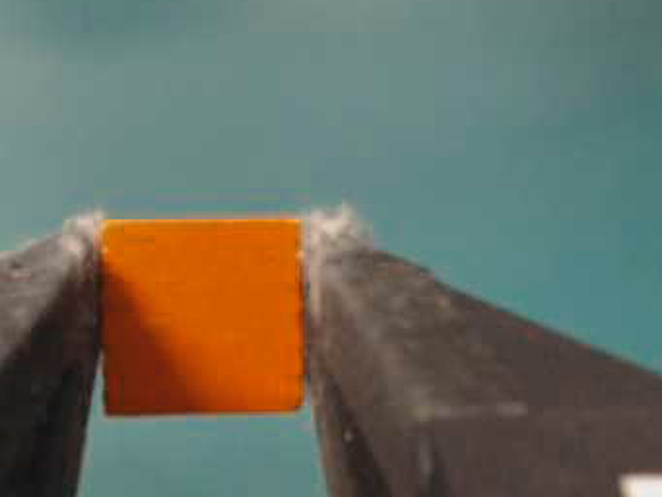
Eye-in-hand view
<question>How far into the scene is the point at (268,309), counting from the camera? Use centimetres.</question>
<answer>15.5 cm</answer>
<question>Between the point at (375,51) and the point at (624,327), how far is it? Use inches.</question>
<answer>5.1 in</answer>
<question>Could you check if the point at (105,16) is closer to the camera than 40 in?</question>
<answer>Yes</answer>
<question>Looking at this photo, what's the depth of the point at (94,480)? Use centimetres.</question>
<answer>36.6 cm</answer>
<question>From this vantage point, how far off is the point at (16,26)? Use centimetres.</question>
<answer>43.5 cm</answer>
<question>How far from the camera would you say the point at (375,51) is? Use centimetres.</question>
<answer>45.4 cm</answer>
